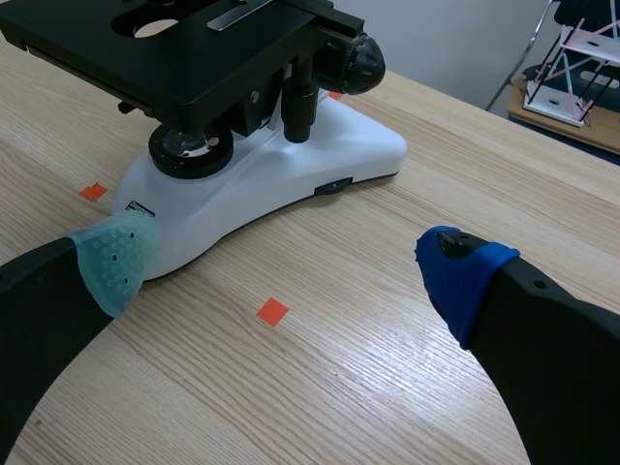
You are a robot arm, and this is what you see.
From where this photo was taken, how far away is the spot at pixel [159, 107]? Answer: About 0.170 m.
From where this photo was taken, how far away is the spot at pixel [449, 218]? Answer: About 0.388 m.
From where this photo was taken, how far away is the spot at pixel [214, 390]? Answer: About 0.272 m.
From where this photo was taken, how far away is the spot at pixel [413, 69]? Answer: About 1.431 m.
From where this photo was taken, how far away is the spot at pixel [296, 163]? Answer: About 0.334 m.
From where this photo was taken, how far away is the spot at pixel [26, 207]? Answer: About 0.346 m.
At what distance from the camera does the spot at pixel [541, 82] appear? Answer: About 1.057 m.
